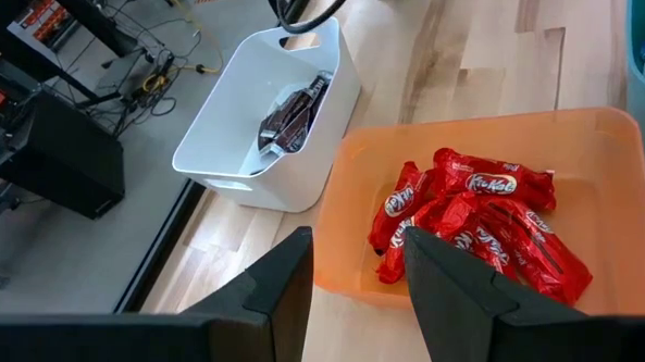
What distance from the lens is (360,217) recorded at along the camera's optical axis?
289 millimetres

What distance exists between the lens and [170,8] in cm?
374.0

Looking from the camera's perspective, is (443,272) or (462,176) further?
(462,176)

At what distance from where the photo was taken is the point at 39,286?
2094 millimetres

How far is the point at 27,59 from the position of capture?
273.1 centimetres

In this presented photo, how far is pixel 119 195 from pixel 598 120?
7.939 feet

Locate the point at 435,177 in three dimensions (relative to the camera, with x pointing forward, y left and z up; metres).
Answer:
(0.270, -0.087, 0.003)

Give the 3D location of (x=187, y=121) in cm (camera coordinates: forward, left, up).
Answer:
(234.0, 89.3, 39.7)

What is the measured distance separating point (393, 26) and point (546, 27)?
0.562ft

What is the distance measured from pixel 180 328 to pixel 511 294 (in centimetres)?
5.7

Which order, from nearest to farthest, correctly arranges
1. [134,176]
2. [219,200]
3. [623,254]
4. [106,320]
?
1. [106,320]
2. [623,254]
3. [219,200]
4. [134,176]

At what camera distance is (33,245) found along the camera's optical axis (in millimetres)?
2395

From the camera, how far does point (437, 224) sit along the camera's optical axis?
252 mm

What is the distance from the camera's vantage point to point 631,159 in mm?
186

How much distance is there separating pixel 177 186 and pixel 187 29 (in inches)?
76.10

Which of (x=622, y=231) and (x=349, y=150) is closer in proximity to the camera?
(x=622, y=231)

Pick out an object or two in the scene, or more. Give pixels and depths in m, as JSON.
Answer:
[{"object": "white tray", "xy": [221, 153], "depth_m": 0.398}, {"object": "orange tray", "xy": [595, 144], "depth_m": 0.216}]

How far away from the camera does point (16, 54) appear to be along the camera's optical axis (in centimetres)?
267.6
